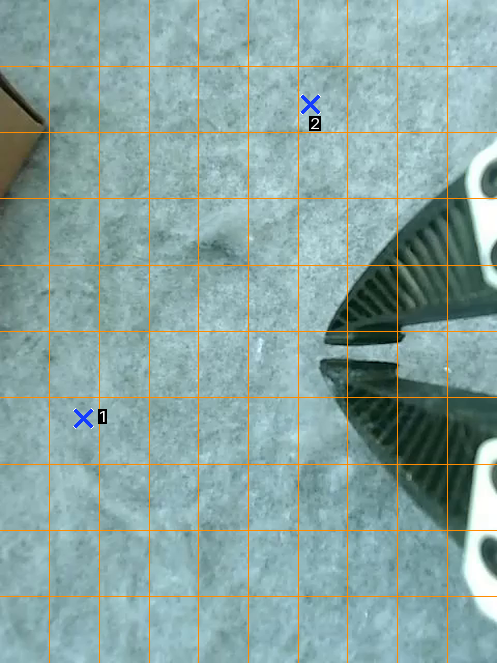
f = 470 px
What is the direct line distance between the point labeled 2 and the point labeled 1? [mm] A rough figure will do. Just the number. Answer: 134
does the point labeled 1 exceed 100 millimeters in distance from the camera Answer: yes
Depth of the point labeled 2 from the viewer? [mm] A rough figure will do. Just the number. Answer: 164
